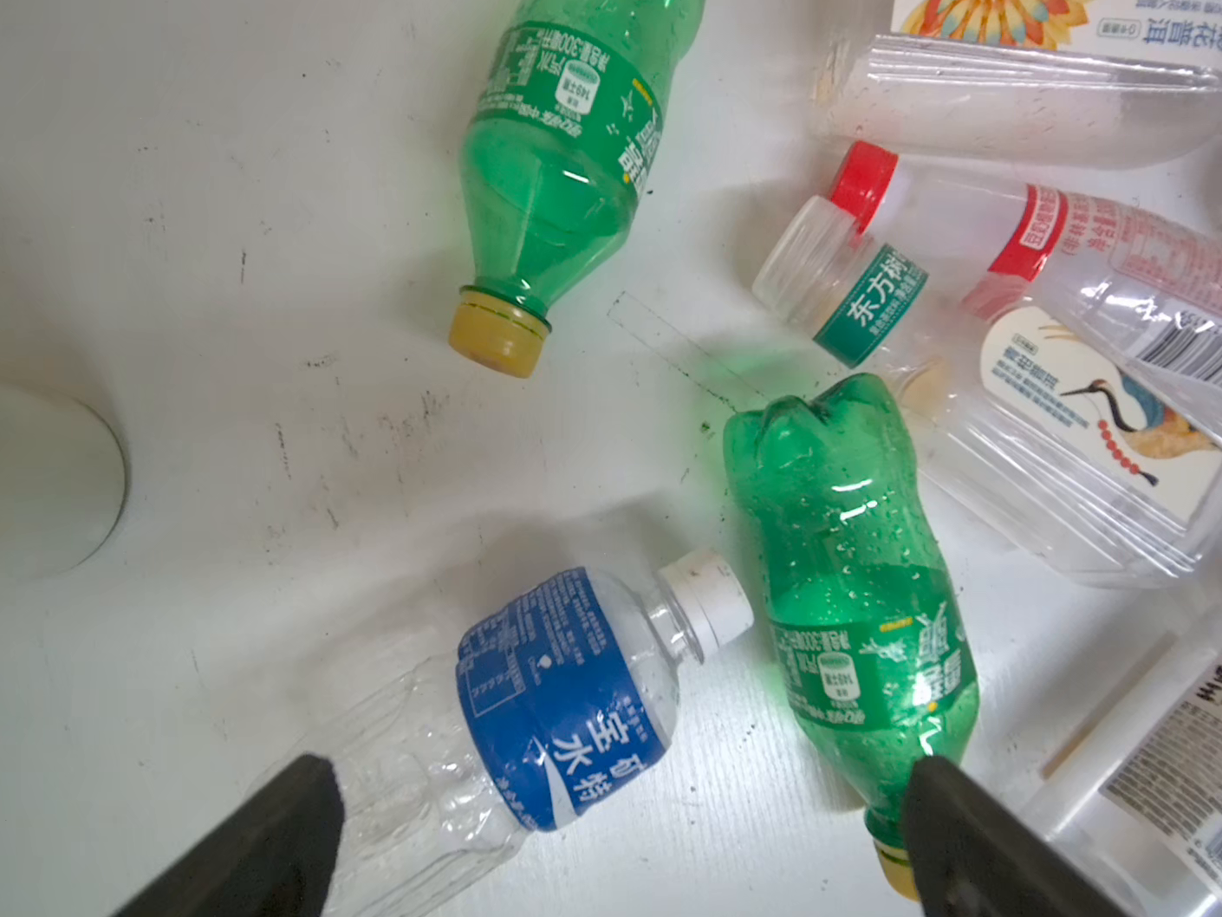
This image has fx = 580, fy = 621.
Measuring horizontal pixel position from the image's left edge, is the yellow cap at (501, 332) farther from that edge than the white cap at (704, 584)?
no
To separate the yellow cap at (501, 332) from the white cap at (704, 584) by inserting the gripper between them, on which side of the yellow cap at (501, 332) does it enter in the image, left or right?
right
Going from the bottom of the image toward the top, which do you get to later: the yellow cap at (501, 332) or the white cap at (704, 584)?
the yellow cap
